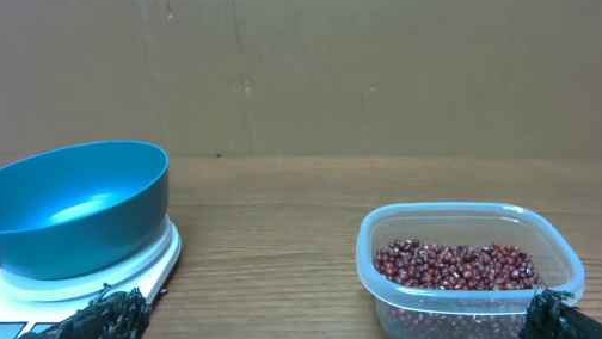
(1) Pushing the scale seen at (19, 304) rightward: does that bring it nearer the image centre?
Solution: Yes.
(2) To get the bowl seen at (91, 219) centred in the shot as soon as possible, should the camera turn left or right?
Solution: Left.
